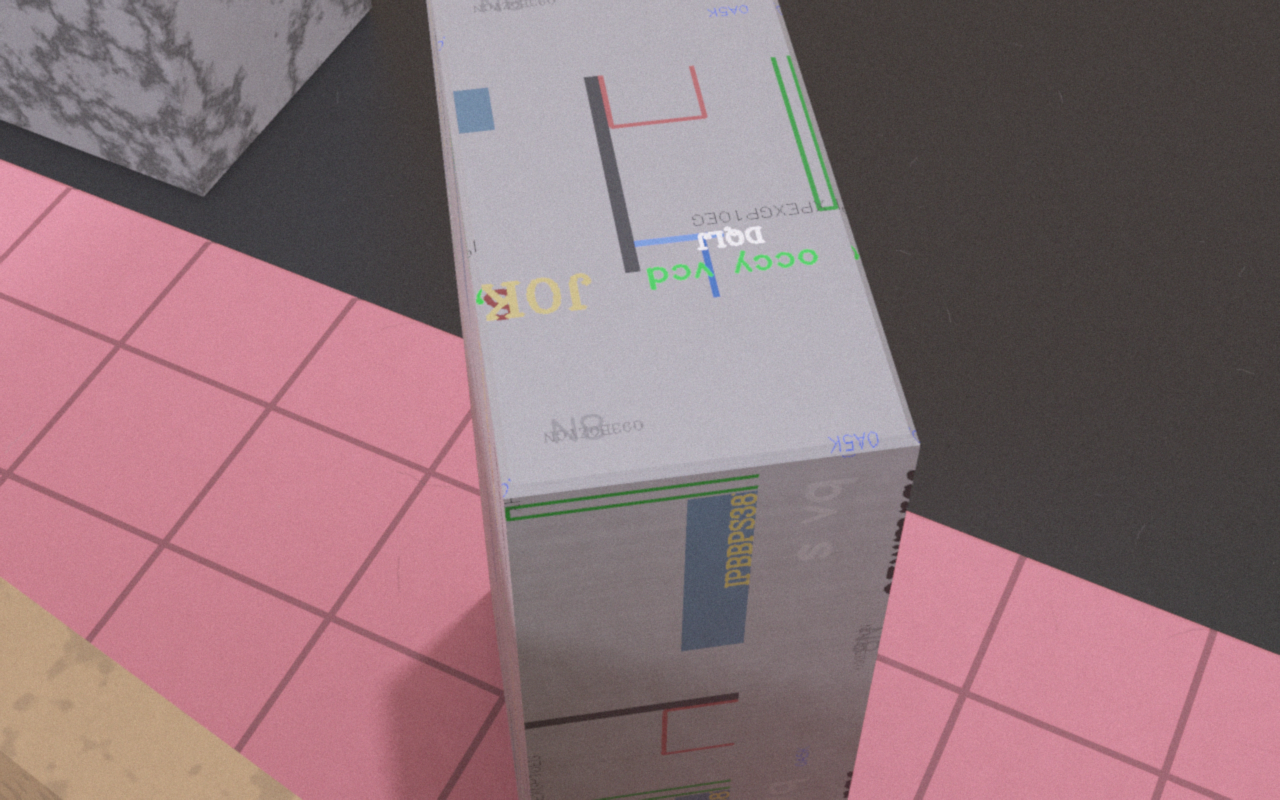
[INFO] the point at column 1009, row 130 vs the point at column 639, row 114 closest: The point at column 639, row 114
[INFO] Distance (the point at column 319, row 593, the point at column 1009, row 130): 1322 millimeters
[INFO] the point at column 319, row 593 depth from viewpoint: 351 millimeters
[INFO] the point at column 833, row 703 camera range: 203 millimeters
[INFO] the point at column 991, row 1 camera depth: 1695 millimeters
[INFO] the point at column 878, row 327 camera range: 176 millimeters
